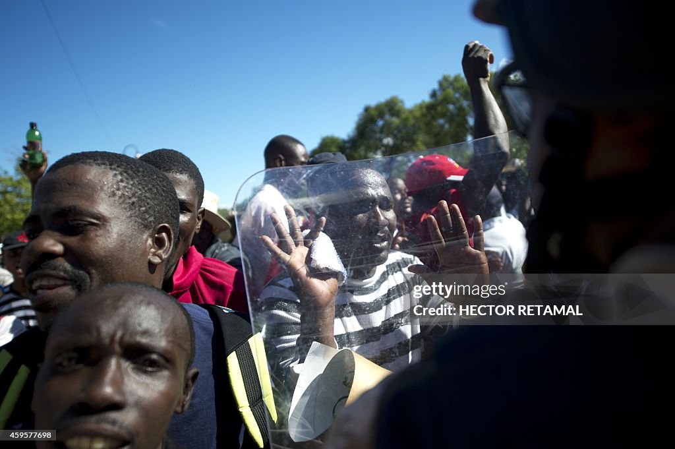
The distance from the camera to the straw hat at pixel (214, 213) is 102.6 inches.
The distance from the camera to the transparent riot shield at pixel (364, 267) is 48.9 inches.
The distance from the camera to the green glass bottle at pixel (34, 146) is 107.5 inches.
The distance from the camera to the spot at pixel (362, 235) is 49.4 inches.
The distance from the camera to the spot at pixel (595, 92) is 29.7 inches.
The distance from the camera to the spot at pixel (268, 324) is 47.3 inches.
